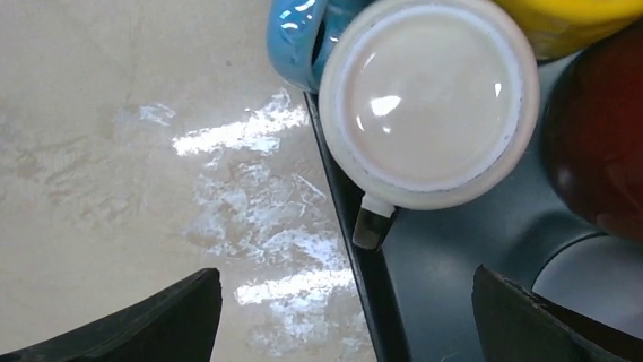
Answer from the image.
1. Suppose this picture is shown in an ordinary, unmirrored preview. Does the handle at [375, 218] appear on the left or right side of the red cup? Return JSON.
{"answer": "left"}
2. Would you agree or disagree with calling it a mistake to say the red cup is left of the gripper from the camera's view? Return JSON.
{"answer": "agree"}
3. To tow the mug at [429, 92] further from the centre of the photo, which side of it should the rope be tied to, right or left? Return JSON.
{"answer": "right"}
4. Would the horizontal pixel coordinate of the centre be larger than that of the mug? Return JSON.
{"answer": "no"}
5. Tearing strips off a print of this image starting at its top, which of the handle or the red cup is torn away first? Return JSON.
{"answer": "the red cup"}
